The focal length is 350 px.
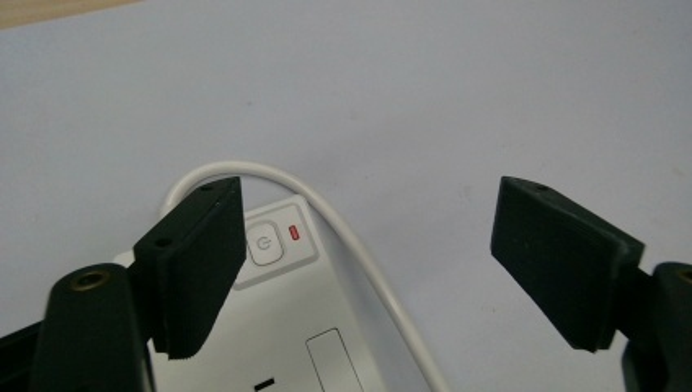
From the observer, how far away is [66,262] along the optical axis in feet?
0.538

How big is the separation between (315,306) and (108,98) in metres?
0.172

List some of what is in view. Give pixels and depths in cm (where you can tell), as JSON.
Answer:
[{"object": "white cable", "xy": [359, 252]}, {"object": "power strip", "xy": [279, 343], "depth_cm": 13.8}, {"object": "small red indicator", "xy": [296, 234], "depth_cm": 15.6}]

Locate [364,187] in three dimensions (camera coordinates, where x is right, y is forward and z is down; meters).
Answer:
(0.011, 0.199, -0.005)

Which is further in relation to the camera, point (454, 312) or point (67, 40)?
point (67, 40)

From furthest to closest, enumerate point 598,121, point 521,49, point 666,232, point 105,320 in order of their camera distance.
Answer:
point 521,49 → point 598,121 → point 666,232 → point 105,320

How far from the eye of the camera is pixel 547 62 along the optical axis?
26.0cm

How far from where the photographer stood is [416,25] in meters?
0.260

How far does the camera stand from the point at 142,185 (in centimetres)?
18.4

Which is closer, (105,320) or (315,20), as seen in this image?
(105,320)

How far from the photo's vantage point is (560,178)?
216mm

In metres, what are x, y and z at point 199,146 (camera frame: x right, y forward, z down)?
(-0.081, 0.198, -0.028)

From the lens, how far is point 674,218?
213 mm

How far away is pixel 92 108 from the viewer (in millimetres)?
200

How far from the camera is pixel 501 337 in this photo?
17.3 centimetres

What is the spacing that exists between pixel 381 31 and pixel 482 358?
0.217 meters

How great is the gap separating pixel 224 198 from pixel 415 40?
0.216 metres

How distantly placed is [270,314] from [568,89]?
251 mm
